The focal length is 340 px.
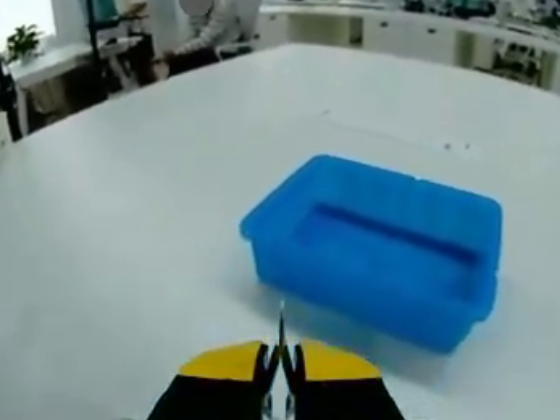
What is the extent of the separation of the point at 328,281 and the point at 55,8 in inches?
190.93

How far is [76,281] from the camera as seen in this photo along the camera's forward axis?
0.251 m

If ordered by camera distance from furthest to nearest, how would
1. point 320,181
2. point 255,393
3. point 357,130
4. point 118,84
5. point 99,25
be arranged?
point 118,84, point 99,25, point 357,130, point 320,181, point 255,393

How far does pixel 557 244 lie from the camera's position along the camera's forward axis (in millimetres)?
249

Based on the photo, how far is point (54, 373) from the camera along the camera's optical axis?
17.9 centimetres

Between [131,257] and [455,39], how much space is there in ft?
8.474

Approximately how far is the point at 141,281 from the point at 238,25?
2198 millimetres

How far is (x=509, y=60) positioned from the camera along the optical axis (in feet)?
10.687

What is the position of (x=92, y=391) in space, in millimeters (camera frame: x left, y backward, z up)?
(118, -173, -120)

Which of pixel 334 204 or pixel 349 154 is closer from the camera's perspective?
pixel 334 204

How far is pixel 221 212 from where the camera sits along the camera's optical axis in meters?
0.325

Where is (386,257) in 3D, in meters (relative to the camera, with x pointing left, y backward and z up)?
(-0.085, -0.262, -0.039)

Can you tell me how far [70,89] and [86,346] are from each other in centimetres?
266.7

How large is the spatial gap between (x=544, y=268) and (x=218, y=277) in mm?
279

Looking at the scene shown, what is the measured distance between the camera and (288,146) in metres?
0.433

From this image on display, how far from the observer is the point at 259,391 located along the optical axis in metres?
0.076

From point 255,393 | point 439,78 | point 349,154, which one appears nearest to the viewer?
point 255,393

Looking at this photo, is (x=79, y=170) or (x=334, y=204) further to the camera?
(x=79, y=170)

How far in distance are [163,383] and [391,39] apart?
272.1cm

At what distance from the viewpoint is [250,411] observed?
6.7 cm

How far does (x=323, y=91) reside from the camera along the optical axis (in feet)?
2.015

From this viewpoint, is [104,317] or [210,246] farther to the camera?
[210,246]

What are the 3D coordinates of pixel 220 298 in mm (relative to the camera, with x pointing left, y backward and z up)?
(43, -241, -65)
